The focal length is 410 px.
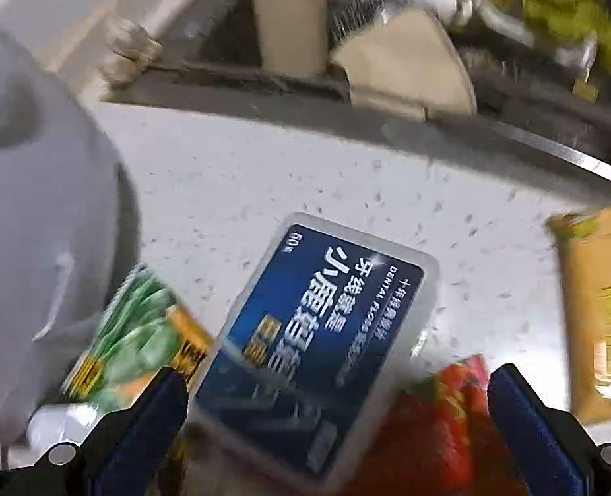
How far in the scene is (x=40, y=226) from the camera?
125mm

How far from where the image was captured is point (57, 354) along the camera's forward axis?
140 mm

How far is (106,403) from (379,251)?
12.4 cm

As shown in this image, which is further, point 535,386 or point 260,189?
point 260,189

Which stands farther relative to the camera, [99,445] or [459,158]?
[459,158]

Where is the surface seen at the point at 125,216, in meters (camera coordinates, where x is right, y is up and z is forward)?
(-0.107, 0.019, 0.225)

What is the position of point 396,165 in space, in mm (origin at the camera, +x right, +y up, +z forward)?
(41, 38, 182)

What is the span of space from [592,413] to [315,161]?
6.48 inches

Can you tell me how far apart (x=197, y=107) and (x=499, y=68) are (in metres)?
0.232

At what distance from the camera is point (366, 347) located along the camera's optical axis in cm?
11.9

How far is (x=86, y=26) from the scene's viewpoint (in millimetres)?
287

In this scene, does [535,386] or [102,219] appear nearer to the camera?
[535,386]

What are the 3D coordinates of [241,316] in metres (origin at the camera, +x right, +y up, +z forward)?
(-0.022, -0.023, 0.135)

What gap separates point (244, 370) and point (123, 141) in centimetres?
20.3

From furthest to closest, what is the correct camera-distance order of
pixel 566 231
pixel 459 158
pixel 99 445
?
1. pixel 459 158
2. pixel 566 231
3. pixel 99 445

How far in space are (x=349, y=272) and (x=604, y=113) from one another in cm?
16.7

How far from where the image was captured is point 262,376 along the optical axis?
124mm

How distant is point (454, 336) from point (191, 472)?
111 millimetres

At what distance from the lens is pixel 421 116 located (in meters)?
0.190

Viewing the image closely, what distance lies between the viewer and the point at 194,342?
6.07 inches

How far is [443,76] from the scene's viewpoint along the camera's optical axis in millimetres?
249

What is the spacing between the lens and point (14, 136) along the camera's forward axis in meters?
0.112

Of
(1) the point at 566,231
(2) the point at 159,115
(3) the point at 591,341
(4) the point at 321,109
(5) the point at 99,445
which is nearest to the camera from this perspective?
(5) the point at 99,445
